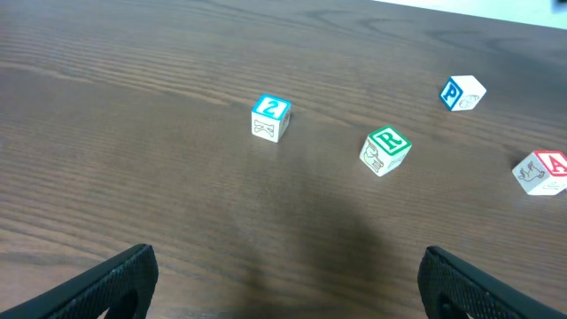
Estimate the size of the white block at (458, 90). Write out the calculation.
True size ≈ 4.3 cm
Edge pixels: (448, 80), (474, 106)
Apparent size = √((474 - 448)² + (106 - 80)²) = 37 px
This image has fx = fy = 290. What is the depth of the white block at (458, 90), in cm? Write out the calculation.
Depth = focal length · true size / apparent size = 290 · 4.3 / 37 = 33.7 cm
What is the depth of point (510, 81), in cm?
38.8
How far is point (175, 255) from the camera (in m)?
0.207
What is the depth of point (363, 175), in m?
0.266
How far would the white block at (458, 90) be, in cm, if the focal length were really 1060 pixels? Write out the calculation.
Depth = focal length · true size / apparent size = 1060 · 4.3 / 37 = 123.2 cm
